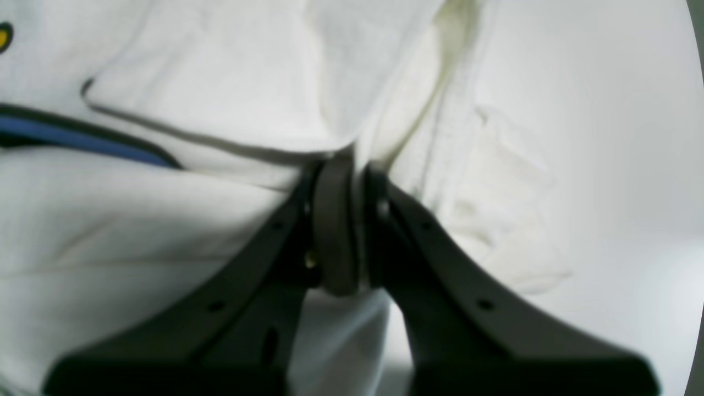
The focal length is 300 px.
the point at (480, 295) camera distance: 2 inches.
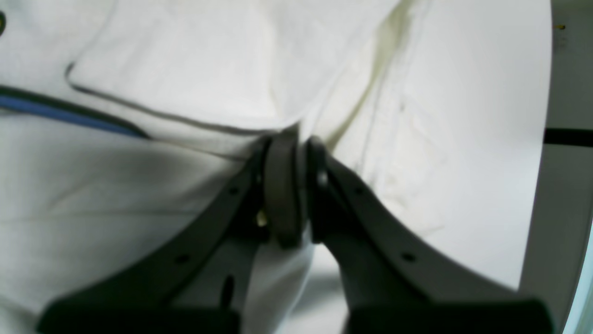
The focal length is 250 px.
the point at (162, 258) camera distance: 2 inches.
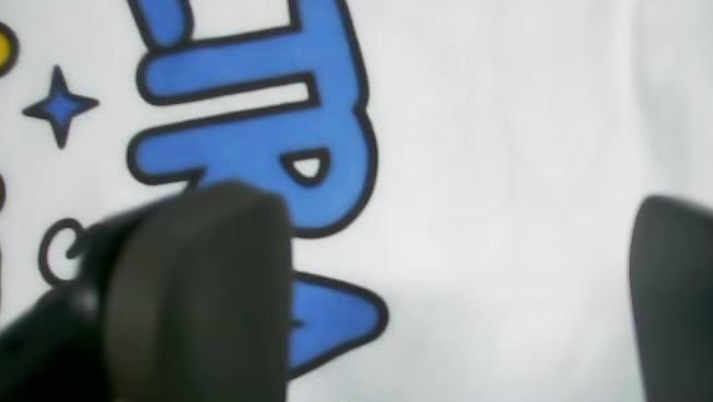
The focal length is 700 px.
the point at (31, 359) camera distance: 3 inches.
